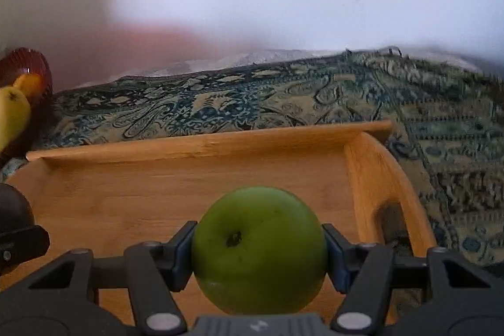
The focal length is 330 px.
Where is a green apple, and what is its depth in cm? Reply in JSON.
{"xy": [258, 246], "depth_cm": 10.5}
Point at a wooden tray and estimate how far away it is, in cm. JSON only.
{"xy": [104, 199], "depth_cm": 26.3}
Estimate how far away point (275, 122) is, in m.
0.333
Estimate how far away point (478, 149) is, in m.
0.261
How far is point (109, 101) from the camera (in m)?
0.449
